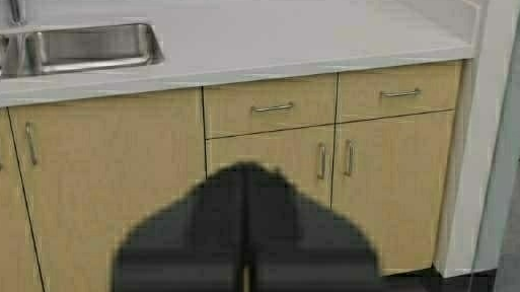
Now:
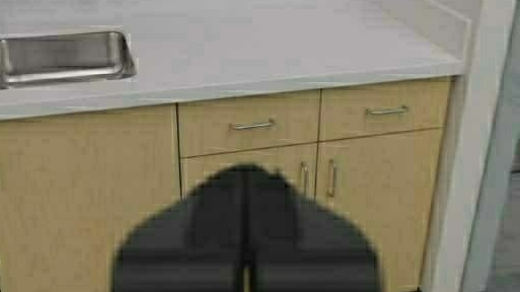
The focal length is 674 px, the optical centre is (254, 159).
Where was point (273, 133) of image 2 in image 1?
[292, 115]
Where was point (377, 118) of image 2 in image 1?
[392, 100]
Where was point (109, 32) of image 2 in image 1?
[138, 24]
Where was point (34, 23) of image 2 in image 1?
[68, 16]
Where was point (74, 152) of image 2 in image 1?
[107, 133]
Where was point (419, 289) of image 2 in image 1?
[433, 265]
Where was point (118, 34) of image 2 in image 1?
[145, 26]
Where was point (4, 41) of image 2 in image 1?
[40, 33]
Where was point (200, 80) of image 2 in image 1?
[223, 65]
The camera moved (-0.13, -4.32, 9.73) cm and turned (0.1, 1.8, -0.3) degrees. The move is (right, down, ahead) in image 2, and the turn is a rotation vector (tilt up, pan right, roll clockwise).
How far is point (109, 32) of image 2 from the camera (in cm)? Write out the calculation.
Same point in image 1: (138, 24)
Lens distortion: small
Without the rotation = (138, 24) rotated by (-0.1, -1.8, 0.3) degrees = (117, 24)
Disparity in x = 117 - 109 = 8 px, too small to triangulate
Depth by eye ~ 173.9 cm
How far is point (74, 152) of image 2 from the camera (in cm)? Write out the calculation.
Same point in image 1: (107, 133)
Lens distortion: small
Without the rotation = (107, 133) rotated by (-0.1, -1.8, 0.3) degrees = (85, 133)
Disparity in y = 133 - 152 = -19 px
Pixels from centre = 133 - 159 = -26 px
Depth = (focal length * move down - pixels from centre * move ahead) / disparity = (674 * (-4.32) - (-26) * 9.73) / (-19) = (-2911.68 - (-252.98)) / (-19) = -2658.7 / (-19) = 139.9 cm
